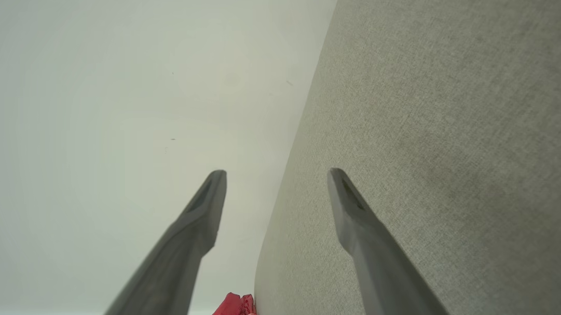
How far from the camera would you say pixel (8,53) is? Give it in centimetres.
Answer:
49.6
Depth of pixel (495,264) from the viewer? Give it in centimetres.
Answer:
11.2
Depth to pixel (64,43), please. Give it in centimetres.
Answer:
50.1
For this image, determine the depth of pixel (233,100). Give it in centimetres.
Answer:
59.8
I need to know which is nearer the camera, pixel (130,115) or pixel (353,314).
Answer:
pixel (353,314)
camera to pixel (13,166) distance pls
Give it in centimetres.
Answer:
64.3
How long would a straight line from pixel (64,43) to pixel (353,314) be? Give it in centimetres.
Answer:
66.8
